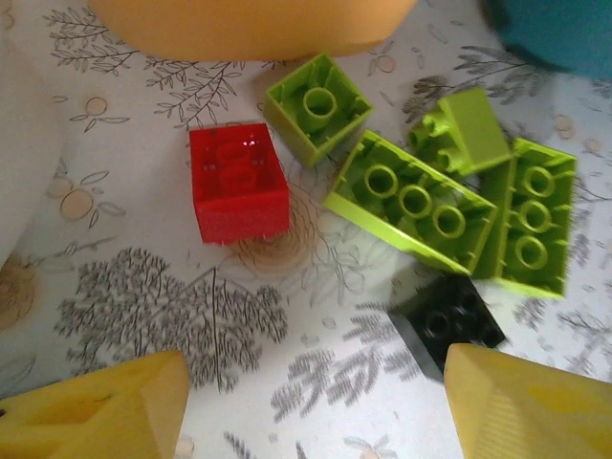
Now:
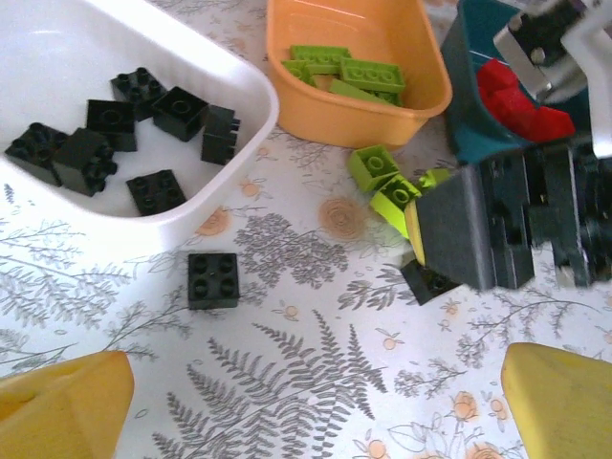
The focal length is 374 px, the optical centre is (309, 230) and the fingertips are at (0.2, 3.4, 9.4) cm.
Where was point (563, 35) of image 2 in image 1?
out of view
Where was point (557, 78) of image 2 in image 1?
out of view
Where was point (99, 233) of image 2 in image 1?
out of view
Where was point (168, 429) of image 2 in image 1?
out of view
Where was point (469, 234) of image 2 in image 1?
out of view
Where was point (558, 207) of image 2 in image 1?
out of view
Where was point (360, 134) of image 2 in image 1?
[283, 35]
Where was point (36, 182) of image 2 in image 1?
out of view
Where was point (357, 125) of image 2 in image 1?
[270, 19]
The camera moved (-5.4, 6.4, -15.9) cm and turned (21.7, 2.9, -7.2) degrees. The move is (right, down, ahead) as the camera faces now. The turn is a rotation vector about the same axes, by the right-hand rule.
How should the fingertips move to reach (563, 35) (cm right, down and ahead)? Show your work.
In image 1: out of view, so can't triangulate
Estimated depth ≈ 15.0 cm
Right of the camera ≈ 10.4 cm
Down from the camera ≈ -7.9 cm
From the fingertips = (right, down, depth) − fingertips = (10.4, -7.9, 15.0) − (0.2, 3.4, 9.4) = (10.2, -11.3, 5.6) cm
Would the fingertips close on that exact spot? no
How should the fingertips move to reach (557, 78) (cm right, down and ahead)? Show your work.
In image 1: out of view, so can't triangulate
Estimated depth ≈ 15.9 cm
Right of the camera ≈ 10.7 cm
Down from the camera ≈ -6.5 cm
From the fingertips = (right, down, depth) − fingertips = (10.7, -6.5, 15.9) − (0.2, 3.4, 9.4) = (10.5, -9.9, 6.5) cm
Would the fingertips close on that exact spot? no
